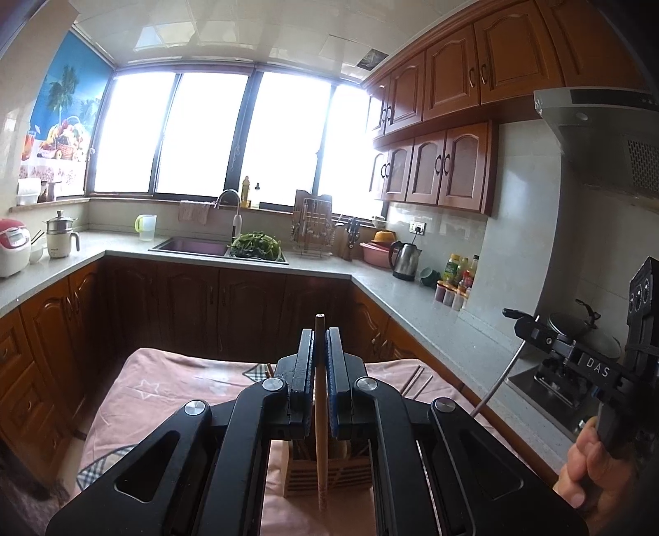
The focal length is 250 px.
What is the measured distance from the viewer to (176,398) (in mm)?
400

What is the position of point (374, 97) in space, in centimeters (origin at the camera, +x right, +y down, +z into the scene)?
(43.6, -131.1, 157.6)

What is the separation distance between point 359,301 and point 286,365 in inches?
48.01

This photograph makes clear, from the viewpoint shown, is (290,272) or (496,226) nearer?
(496,226)

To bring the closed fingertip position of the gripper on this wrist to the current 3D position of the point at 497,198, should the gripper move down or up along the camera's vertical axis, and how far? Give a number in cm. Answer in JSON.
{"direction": "up", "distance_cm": 32.7}

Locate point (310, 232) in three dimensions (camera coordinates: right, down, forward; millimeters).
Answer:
(-45, -254, 1677)

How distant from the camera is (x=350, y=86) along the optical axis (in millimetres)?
1756

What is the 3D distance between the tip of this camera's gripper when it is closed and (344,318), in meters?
1.327

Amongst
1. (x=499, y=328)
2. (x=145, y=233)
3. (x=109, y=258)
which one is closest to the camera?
(x=499, y=328)

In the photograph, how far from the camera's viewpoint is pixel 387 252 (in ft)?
5.437

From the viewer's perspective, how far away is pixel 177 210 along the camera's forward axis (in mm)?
1581

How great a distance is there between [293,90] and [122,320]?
6.899ft

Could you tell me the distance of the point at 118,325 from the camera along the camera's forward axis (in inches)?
45.38

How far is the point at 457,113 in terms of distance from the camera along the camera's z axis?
828mm

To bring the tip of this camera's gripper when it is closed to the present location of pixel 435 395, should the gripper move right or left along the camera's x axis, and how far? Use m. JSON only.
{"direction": "right", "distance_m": 0.300}

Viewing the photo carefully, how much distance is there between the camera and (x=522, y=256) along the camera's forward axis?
69.7 centimetres

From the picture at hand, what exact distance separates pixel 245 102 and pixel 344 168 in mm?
997

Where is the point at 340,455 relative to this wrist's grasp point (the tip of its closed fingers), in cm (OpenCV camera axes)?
(2.9, 19.3, 12.2)

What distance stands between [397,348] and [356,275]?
0.569 metres

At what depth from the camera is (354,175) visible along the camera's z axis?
203.0cm

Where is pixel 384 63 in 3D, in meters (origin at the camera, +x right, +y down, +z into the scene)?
(0.472, -1.459, 1.309)

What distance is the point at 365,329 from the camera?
1.178 meters

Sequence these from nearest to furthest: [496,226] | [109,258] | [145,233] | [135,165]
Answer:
[496,226] < [109,258] < [145,233] < [135,165]

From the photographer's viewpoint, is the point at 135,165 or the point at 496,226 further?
the point at 135,165

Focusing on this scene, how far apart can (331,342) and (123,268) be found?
1.439 m

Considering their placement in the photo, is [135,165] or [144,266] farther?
[135,165]

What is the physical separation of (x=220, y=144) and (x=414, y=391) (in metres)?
2.006
